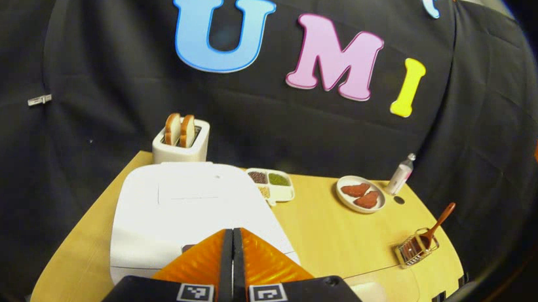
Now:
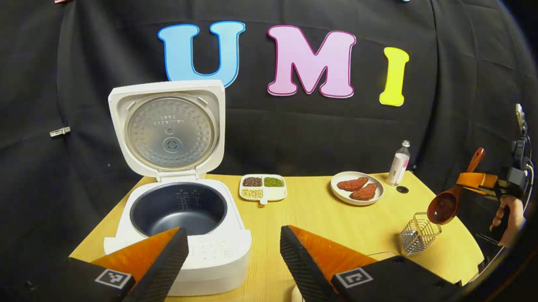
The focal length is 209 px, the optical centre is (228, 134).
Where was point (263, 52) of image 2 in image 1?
[288, 39]
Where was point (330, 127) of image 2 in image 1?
[340, 128]
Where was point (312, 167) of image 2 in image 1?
[313, 166]
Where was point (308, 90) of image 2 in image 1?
[327, 86]
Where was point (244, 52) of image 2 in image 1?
[269, 35]
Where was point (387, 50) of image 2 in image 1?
[408, 61]
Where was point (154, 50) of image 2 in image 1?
[166, 17]
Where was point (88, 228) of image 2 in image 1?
[65, 211]
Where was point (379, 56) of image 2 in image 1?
[400, 65]
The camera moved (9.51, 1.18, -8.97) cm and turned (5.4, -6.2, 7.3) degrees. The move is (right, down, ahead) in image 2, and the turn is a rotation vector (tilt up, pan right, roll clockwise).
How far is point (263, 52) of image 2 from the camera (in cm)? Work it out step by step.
In image 1: (288, 39)
Lens distortion: too large to triangulate
Depth ≈ 69.9 cm
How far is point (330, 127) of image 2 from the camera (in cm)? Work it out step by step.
In image 1: (340, 128)
Lens distortion: too large to triangulate
Depth ≈ 76.9 cm
